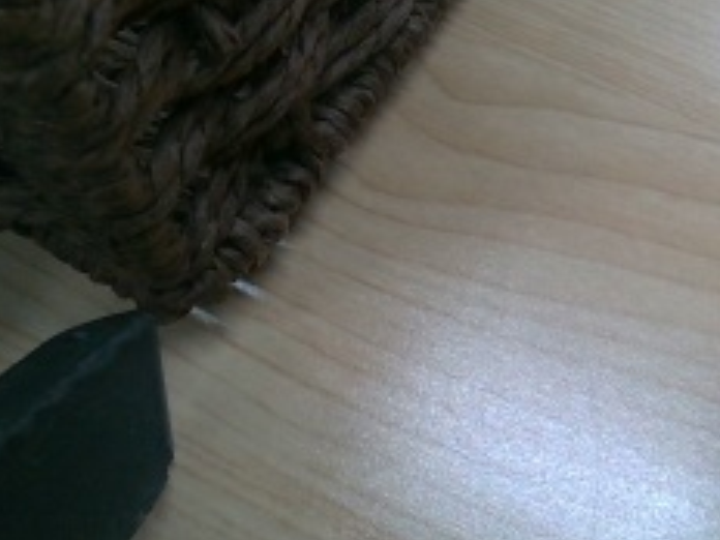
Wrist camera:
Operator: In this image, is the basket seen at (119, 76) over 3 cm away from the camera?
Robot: yes
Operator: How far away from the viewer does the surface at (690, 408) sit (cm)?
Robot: 9.5 cm
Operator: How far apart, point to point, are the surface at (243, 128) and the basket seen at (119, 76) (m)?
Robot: 0.019 m
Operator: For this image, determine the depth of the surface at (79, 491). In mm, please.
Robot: 70 mm
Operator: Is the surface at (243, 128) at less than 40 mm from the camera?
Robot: no
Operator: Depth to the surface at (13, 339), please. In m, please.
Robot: 0.113 m
